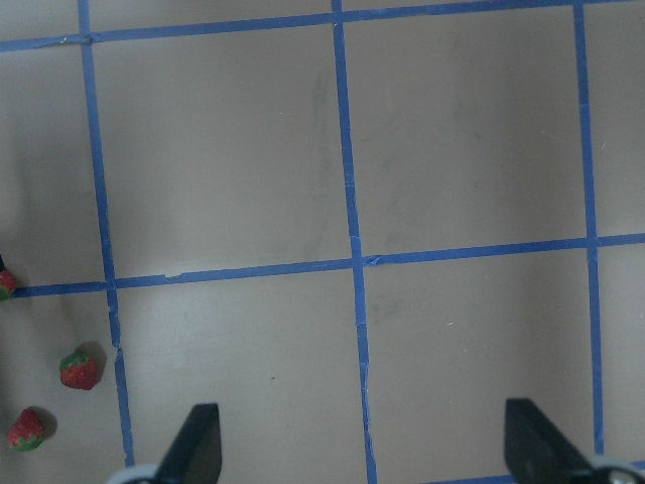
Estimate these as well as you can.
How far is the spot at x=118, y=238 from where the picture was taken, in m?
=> Approx. 0.456 metres.
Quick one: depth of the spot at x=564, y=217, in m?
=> Approx. 0.464 metres.
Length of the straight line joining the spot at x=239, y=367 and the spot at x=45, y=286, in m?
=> Approx. 0.205 metres.
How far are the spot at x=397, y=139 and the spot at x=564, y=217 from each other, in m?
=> Approx. 0.184 metres.
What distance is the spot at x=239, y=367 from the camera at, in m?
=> Approx. 0.464 metres.
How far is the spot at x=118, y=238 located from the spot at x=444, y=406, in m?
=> Approx. 0.364 metres.
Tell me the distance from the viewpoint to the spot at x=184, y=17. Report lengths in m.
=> Approx. 0.448 metres.
